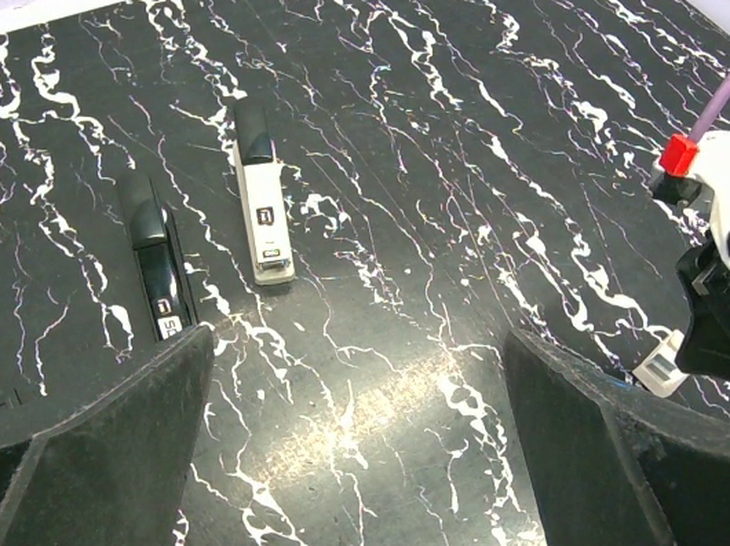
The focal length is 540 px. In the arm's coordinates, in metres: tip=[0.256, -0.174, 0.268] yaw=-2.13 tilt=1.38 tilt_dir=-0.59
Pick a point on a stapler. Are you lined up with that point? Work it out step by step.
Stapler: at (154, 261)
Going straight down, the gripper lands at: (312, 479)
Gap right in the picture ≈ -0.121 m
Gap up in the picture ≈ 0.138 m
Picture right, in the arm's axes = (cos(yaw), sin(yaw)) = (cos(-2.13), sin(-2.13)) = (-0.531, -0.848)
Picture up, in the arm's axes = (-sin(yaw), cos(yaw)) = (0.848, -0.531)
Move = gap right · picture right + gap up · picture up = -0.121 · (-0.531, -0.848) + 0.138 · (0.848, -0.531) = (0.181, 0.029) m
Goal = tip + move = (0.256, -0.174) + (0.181, 0.029) = (0.437, -0.145) m
Distance to move = √(0.181² + 0.029²) = 0.183 m
Lined up (within 0.02 m)? 0.183 ≥ 0.02, so no
